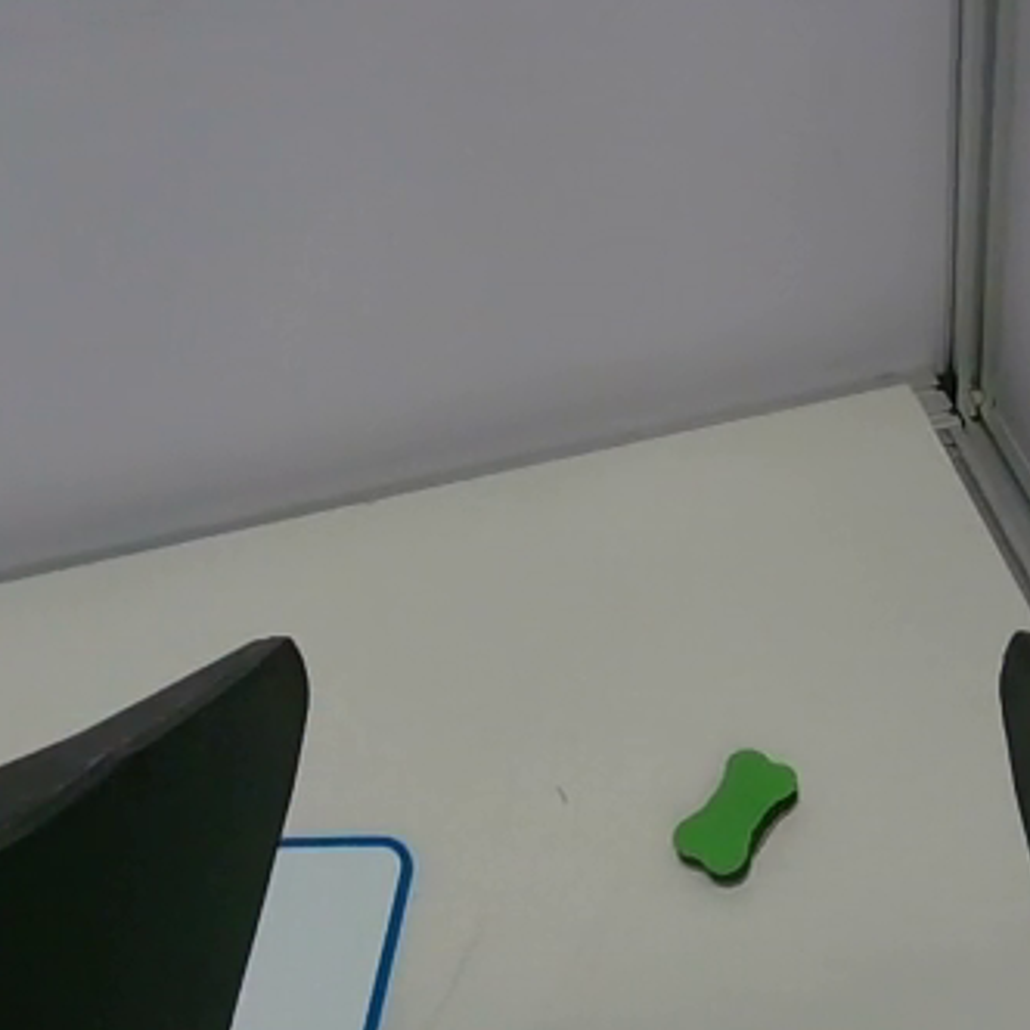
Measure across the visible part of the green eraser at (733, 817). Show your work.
Physical span ≈ 7.1 cm
Opposite edges: (699, 867), (773, 760)
Span in the image = √((773 - 699)² + (867 - 760)²) = 130 px
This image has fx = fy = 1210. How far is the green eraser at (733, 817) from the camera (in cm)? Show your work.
Depth = focal length · physical span / span in the image = 1210 · 7.1 / 130 = 66.1 cm
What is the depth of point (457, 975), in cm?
60.5
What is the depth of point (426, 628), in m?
0.787
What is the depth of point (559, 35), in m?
0.718
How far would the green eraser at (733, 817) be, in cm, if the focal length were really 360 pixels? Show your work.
Depth = focal length · physical span / span in the image = 360 · 7.1 / 130 = 19.7 cm
